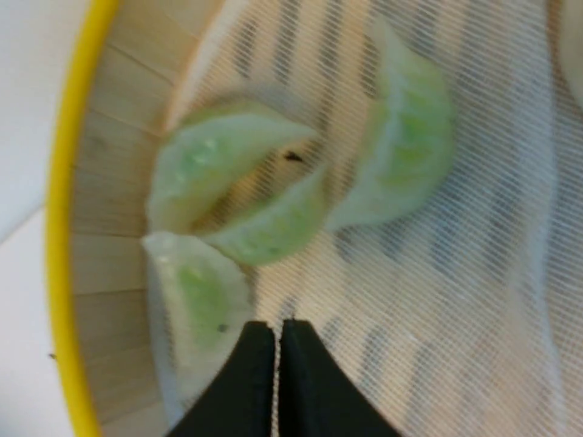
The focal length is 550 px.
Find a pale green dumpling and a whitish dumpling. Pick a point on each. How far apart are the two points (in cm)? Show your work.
Pale green dumpling: at (406, 152), depth ~ 14.5 cm
Whitish dumpling: at (204, 289), depth ~ 16.5 cm
Offset in the image plane ~ 6.8 cm
Depth offset = 16.5 - 14.5 = 2.0 cm
Total distance = sqrt(offset in the image plane**2 + depth offset**2) = sqrt(6.8**2 + 2.0**2) = 7.1 cm
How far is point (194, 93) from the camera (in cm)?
16.9
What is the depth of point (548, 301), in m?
0.139
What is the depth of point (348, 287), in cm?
15.7
